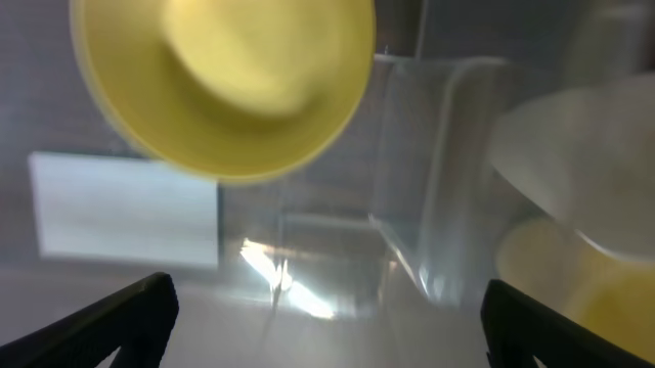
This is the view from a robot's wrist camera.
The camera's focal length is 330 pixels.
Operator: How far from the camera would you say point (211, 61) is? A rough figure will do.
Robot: approximately 7 in
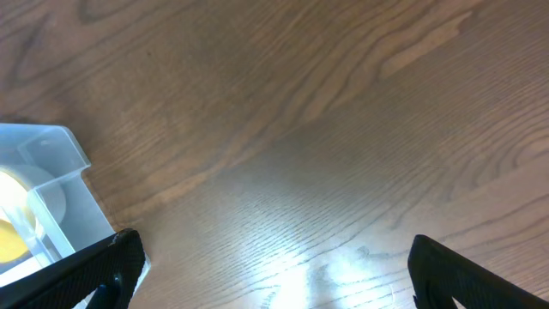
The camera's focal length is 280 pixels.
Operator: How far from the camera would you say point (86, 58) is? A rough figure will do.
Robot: approximately 14 in
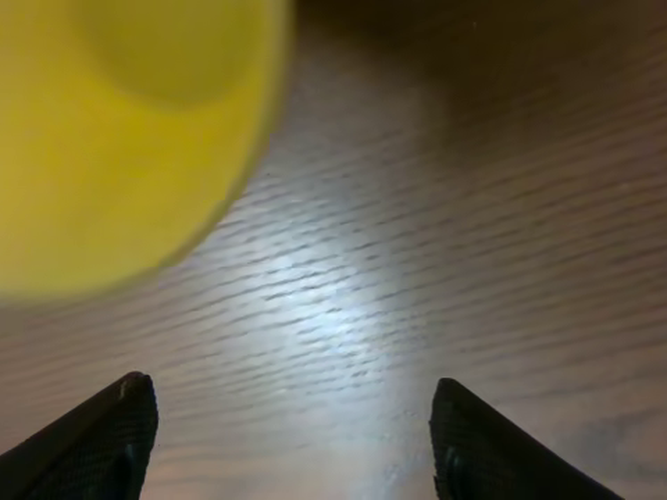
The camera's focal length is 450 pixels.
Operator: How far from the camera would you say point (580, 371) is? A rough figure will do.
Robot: approximately 7 in
